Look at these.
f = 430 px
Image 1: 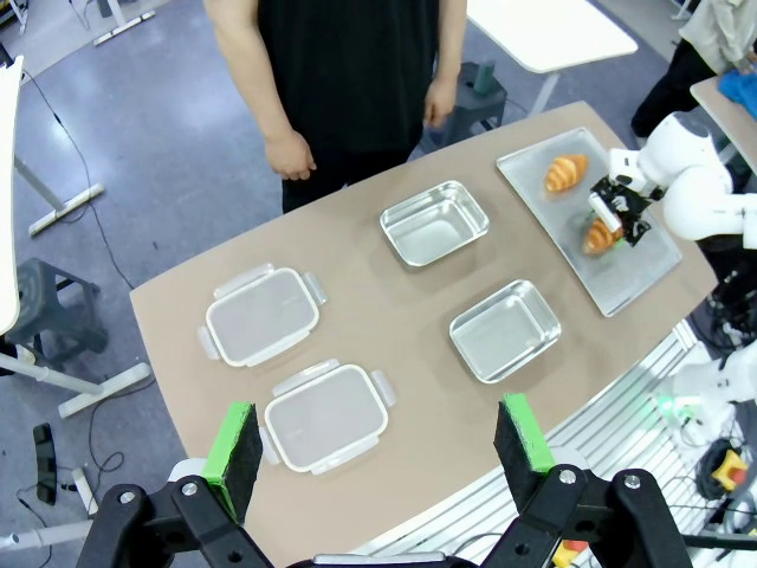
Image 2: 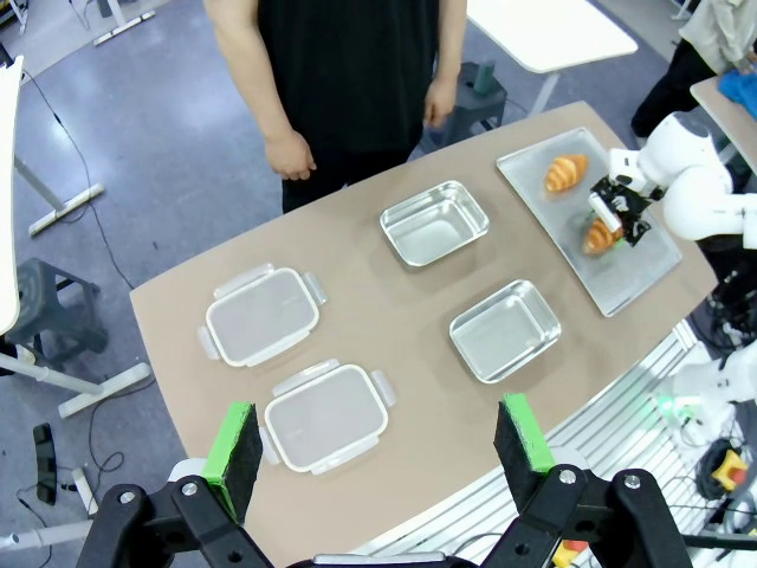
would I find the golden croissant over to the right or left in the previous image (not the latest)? Right.
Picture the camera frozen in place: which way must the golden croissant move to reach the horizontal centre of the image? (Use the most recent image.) Left.
